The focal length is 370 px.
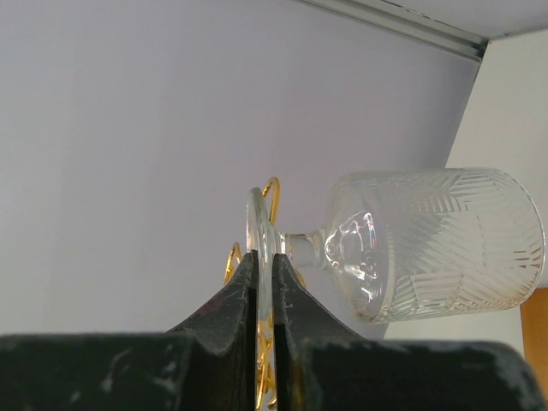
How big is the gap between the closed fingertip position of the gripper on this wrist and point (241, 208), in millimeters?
482

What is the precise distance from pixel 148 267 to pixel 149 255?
0.073 ft

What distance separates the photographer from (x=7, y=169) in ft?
1.807

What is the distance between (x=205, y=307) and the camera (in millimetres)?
89

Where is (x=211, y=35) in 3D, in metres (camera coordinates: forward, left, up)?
(0.546, 0.091, 0.251)

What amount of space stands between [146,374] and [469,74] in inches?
28.53

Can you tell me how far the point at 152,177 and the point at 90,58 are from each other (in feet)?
0.623

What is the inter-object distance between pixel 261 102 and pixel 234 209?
0.592ft

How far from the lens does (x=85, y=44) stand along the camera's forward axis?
0.523 metres

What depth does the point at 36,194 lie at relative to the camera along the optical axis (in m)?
0.567

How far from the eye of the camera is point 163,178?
23.34 inches

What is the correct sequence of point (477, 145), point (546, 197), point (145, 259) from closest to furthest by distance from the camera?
point (546, 197) < point (477, 145) < point (145, 259)

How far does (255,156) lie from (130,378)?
0.584m

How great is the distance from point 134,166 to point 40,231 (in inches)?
7.15

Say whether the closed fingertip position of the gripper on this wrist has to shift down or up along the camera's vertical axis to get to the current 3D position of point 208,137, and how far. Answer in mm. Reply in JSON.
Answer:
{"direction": "up", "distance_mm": 129}

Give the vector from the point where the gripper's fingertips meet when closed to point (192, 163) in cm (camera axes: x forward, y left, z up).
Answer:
(44.5, 12.8, 8.8)

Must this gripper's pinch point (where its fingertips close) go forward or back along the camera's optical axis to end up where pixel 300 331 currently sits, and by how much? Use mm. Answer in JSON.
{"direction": "back", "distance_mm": 76}

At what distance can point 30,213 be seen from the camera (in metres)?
0.574

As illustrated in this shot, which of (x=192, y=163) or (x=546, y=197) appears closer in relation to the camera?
(x=546, y=197)

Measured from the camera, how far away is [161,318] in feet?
2.167

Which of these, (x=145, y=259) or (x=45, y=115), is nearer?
(x=45, y=115)

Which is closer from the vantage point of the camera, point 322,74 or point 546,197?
point 546,197

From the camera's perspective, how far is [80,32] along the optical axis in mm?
518

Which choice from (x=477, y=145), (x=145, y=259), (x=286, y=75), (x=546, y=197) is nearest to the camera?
(x=546, y=197)

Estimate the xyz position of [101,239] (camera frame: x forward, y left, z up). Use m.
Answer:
(0.603, 0.281, -0.055)

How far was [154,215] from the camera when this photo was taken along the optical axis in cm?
60.7

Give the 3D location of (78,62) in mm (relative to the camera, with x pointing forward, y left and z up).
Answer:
(527, 279, 204)
